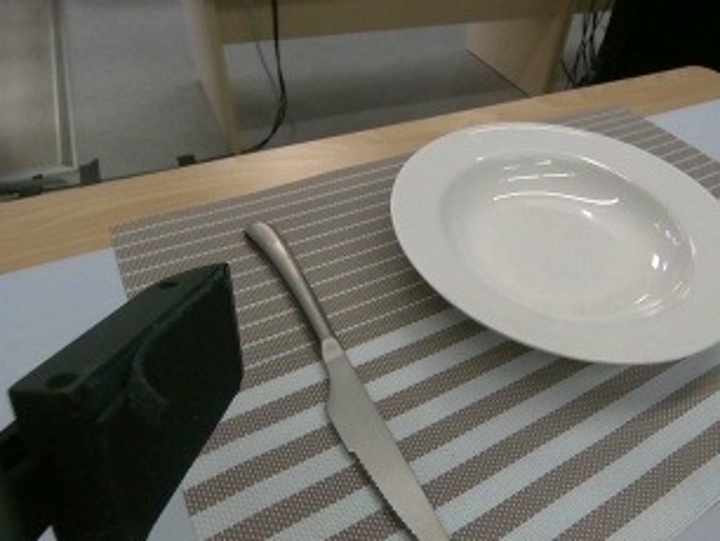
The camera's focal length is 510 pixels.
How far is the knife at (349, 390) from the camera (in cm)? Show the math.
Physical size ≈ 1.9 cm
Endpoints: (328, 403), (363, 383)
Apparent size = √((363 − 328)² + (403 − 383)²) = 40 px
Depth = focal length × physical size ÷ apparent size = 510 × 1.9 ÷ 40 = 24.2 cm
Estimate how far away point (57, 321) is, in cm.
25.9
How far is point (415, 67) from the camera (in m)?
2.25
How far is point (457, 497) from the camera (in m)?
0.22
